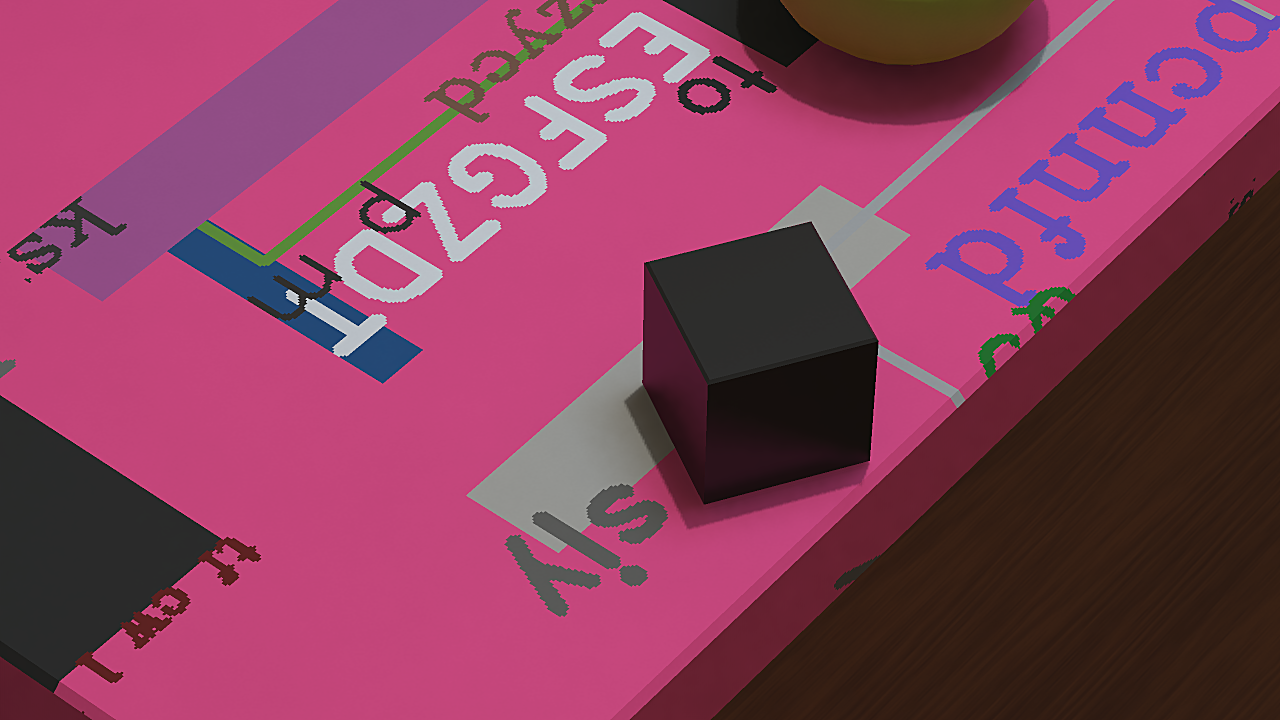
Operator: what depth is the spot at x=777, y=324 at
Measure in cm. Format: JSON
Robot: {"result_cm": 88.4}
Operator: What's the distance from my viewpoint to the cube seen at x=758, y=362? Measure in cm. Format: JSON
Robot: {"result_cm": 87.6}
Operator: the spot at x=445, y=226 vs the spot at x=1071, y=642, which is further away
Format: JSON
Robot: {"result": "spot at x=1071, y=642"}
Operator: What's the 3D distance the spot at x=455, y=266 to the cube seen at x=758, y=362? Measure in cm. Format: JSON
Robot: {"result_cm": 10.0}
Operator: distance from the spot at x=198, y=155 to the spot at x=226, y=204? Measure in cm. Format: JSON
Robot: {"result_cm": 1.8}
